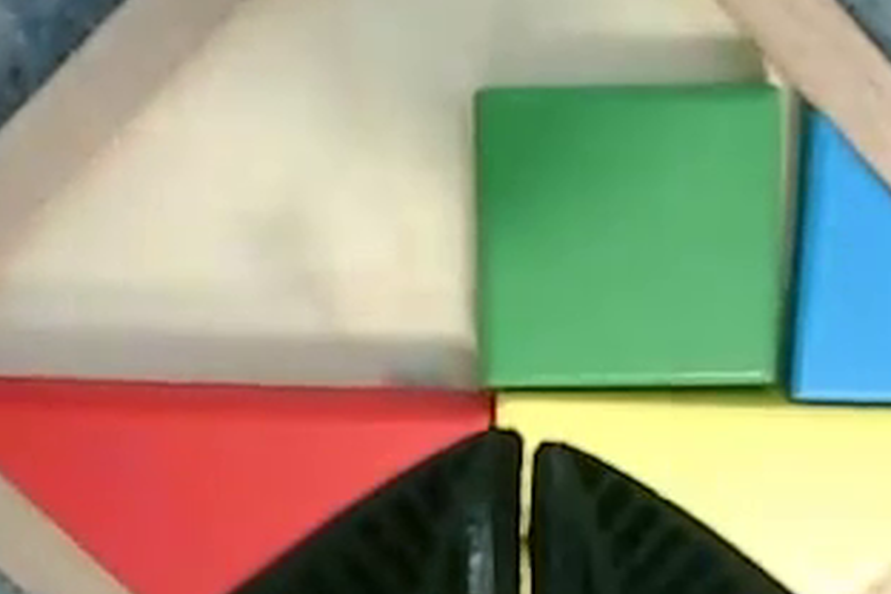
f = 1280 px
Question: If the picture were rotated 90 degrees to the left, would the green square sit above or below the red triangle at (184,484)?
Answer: above

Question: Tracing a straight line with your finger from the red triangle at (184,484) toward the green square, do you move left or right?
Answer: right

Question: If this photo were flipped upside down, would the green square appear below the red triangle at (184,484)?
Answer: yes

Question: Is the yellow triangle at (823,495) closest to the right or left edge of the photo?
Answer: right

